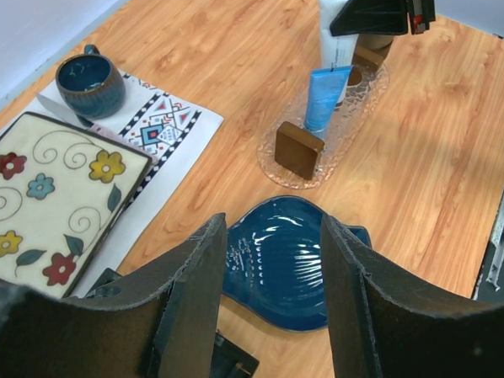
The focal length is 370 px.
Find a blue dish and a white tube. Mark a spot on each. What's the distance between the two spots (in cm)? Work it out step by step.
Blue dish: pixel (273, 266), depth ≈ 43.3 cm
White tube: pixel (335, 45), depth ≈ 39.9 cm
Offset in the image plane ≈ 26.0 cm
Depth offset = 43.3 − 39.9 = 3.4 cm
Distance = √(offset in the image plane² + depth offset²) = √(26.0² + 3.4²) = 26.2 cm
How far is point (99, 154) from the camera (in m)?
0.496
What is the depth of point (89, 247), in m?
0.436
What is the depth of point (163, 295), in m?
0.071
